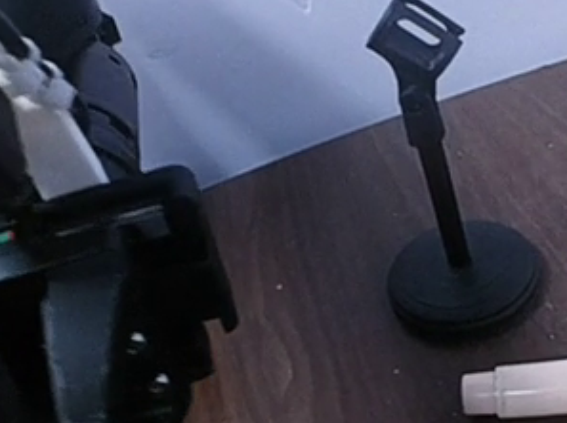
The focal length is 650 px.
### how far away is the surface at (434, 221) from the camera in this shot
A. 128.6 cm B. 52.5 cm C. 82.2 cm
B. 52.5 cm

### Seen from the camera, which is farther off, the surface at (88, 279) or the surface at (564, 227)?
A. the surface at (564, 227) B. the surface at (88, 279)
A. the surface at (564, 227)

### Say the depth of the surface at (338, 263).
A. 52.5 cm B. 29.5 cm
A. 52.5 cm

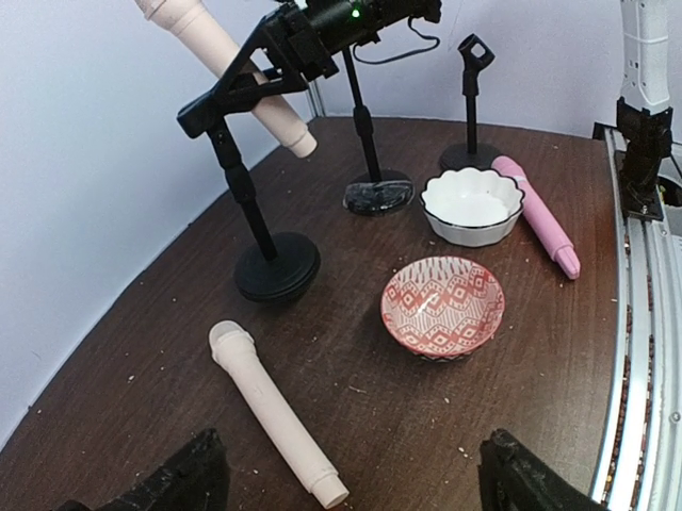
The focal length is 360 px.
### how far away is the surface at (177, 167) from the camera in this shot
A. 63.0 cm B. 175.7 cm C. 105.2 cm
A. 63.0 cm

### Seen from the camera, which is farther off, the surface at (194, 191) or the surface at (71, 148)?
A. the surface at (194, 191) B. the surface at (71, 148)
A. the surface at (194, 191)

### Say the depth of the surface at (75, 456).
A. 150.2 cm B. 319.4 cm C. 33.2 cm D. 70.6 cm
C. 33.2 cm

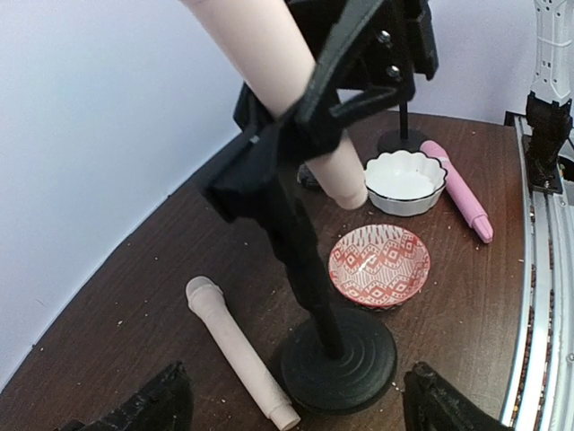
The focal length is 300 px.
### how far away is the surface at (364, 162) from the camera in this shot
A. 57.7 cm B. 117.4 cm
A. 57.7 cm

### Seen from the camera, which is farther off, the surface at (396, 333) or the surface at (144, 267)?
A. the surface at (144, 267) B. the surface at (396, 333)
A. the surface at (144, 267)

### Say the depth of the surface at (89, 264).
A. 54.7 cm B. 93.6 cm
A. 54.7 cm

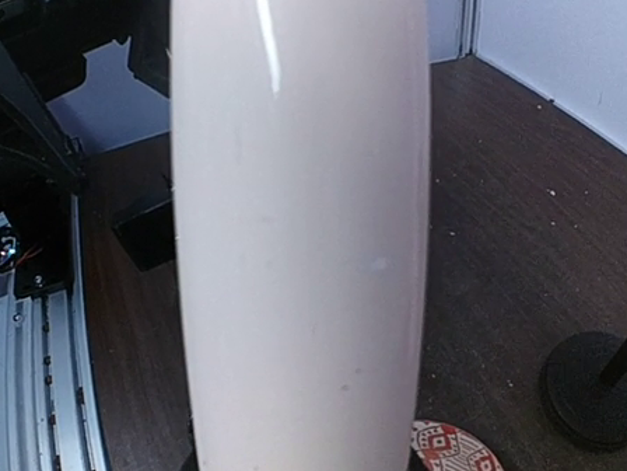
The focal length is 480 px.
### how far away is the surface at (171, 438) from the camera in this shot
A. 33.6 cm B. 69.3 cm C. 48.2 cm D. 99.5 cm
A. 33.6 cm

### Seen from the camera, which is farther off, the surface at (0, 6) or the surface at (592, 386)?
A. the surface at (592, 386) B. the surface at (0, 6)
A. the surface at (592, 386)

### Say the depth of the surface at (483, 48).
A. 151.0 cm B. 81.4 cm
B. 81.4 cm

